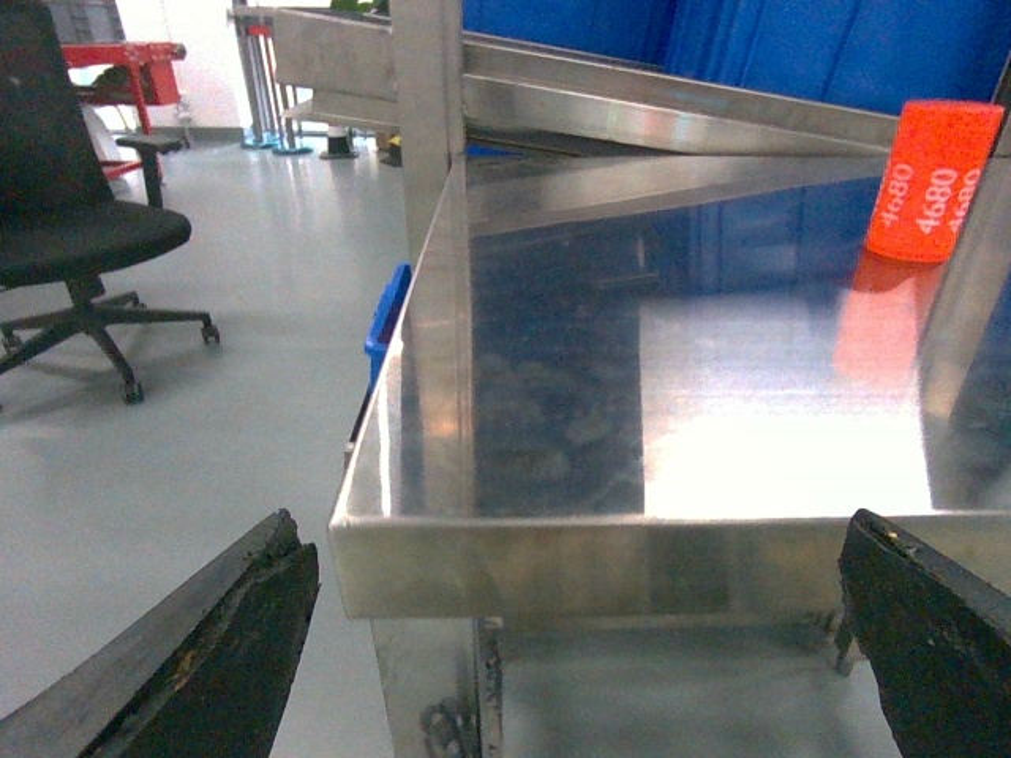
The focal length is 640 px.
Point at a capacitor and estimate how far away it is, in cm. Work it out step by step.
Position in the image: (934, 182)
Edge pixels: (909, 261), (956, 101)
Size in pixels = √((956 - 909)² + (261 - 101)²) = 167 px
Actual size ≈ 9.3 cm
Depth = focal length · actual size / size in pixels = 640 · 9.3 / 167 = 35.6 cm
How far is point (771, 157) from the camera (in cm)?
69.1
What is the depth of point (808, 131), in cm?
67.9
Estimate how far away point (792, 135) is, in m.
0.676
